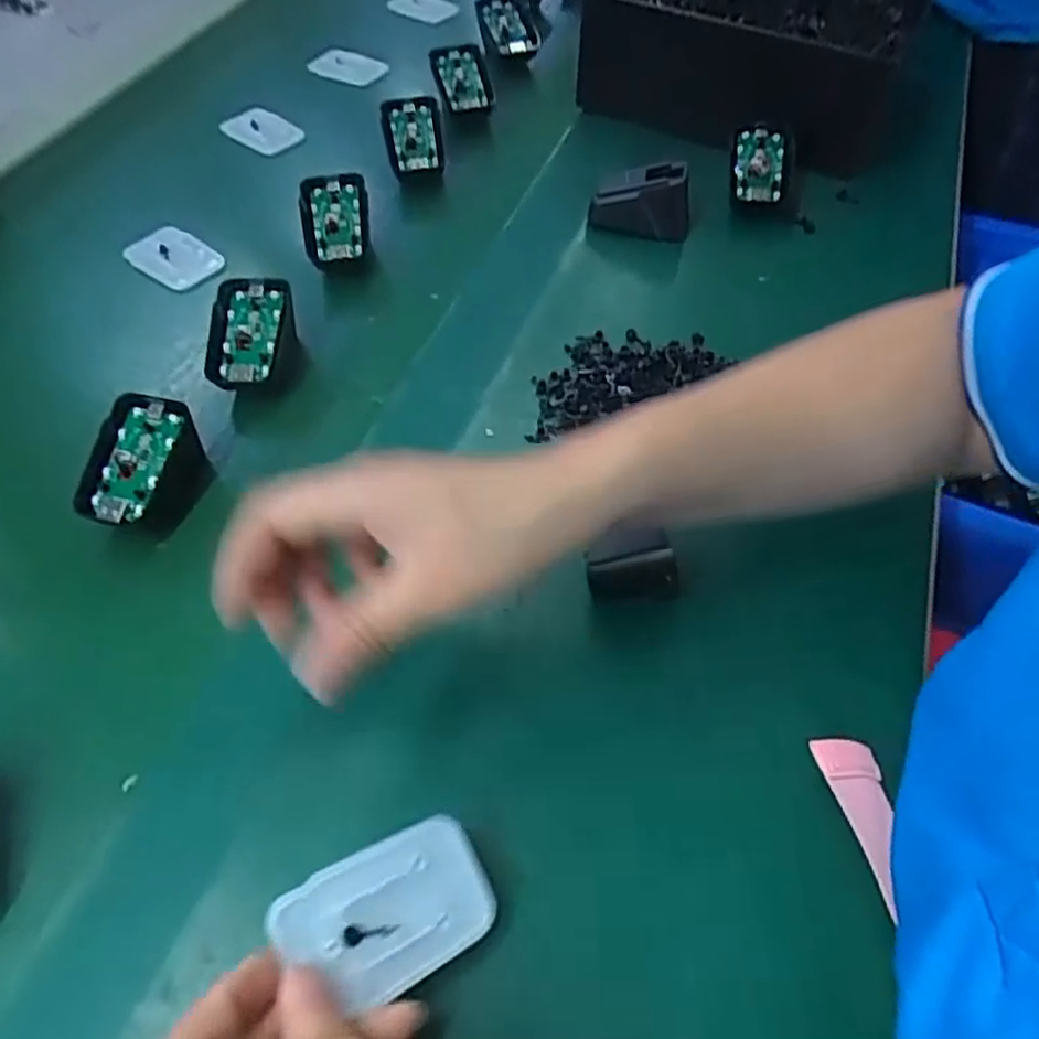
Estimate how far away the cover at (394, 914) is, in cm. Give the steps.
Opposite edges: (284, 960), (469, 838)
Physical span ≈ 7.5 cm
Apparent span = √((469 − 284)² + (960 − 838)²) = 222 px
Focal length ≈ 780 px
Depth = focal length × physical span / apparent span = 780 × 7.5 / 222 = 26.4 cm
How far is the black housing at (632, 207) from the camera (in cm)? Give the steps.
Opposite edges: (590, 202), (689, 202)
Physical span ≈ 6.8 cm
Apparent span = 689 − 590 = 99 px
Depth = focal length × physical span / apparent span = 780 × 6.8 / 99 = 53.6 cm
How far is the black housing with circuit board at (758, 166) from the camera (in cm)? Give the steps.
Opposite edges: (762, 124), (762, 208)
Physical span ≈ 5.9 cm
Apparent span = 208 − 124 = 84 px
Depth = focal length × physical span / apparent span = 780 × 5.9 / 84 = 54.8 cm
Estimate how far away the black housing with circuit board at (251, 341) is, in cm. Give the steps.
Opposite edges: (250, 277), (250, 388)
Physical span ≈ 6.6 cm
Apparent span = 388 − 277 = 111 px
Depth = focal length × physical span / apparent span = 780 × 6.6 / 111 = 46.4 cm
